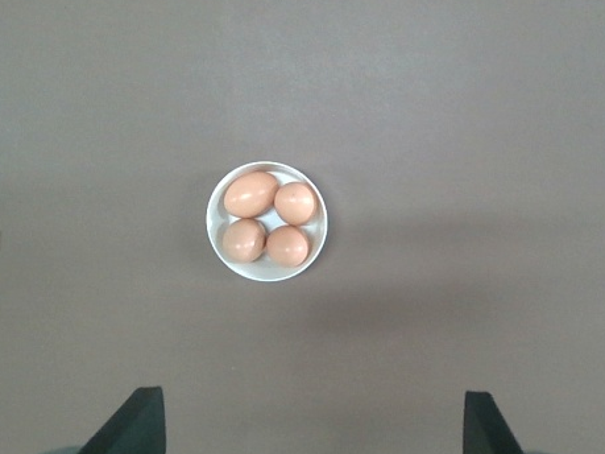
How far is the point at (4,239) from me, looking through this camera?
Estimated at 58.9 centimetres.
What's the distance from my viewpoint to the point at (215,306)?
Looks like 57.5 centimetres.
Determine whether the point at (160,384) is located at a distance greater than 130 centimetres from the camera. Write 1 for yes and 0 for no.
0
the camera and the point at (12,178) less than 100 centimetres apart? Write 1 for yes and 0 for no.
1
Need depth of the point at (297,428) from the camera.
Roughly 58.6 centimetres.
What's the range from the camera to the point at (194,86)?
Somewhere near 53.9 centimetres.
